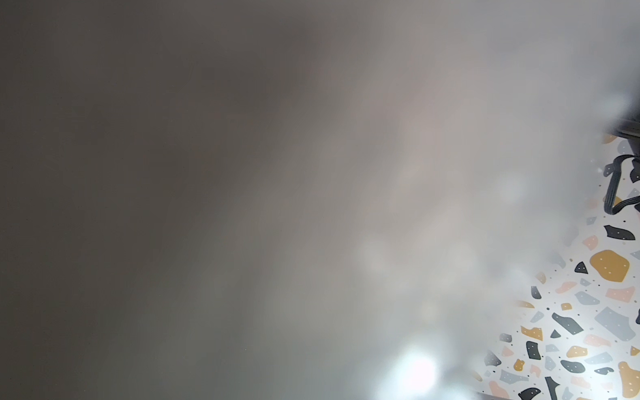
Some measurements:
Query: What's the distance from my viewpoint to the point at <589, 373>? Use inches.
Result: 21.9
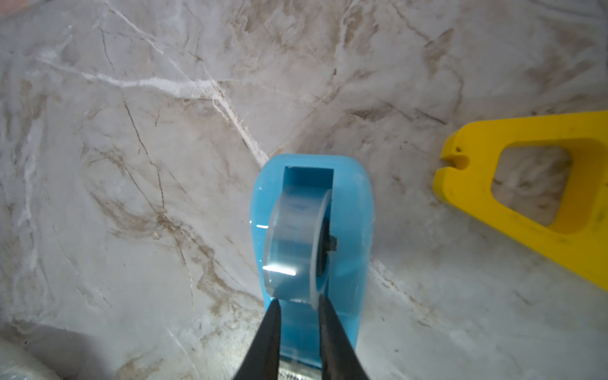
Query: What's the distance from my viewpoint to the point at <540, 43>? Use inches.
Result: 3.9
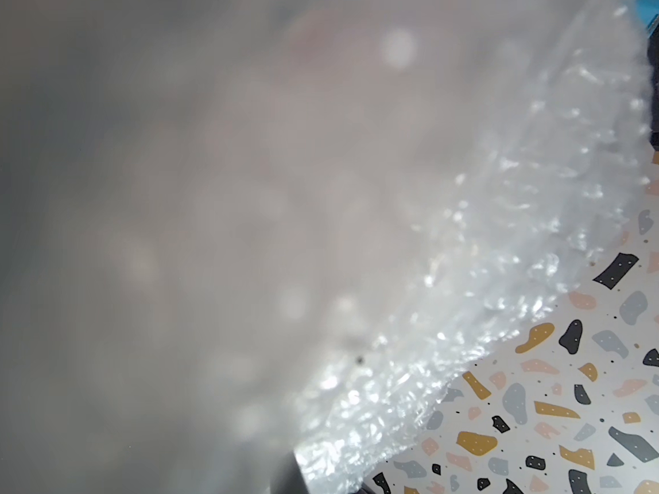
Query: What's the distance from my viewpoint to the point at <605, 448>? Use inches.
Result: 26.3
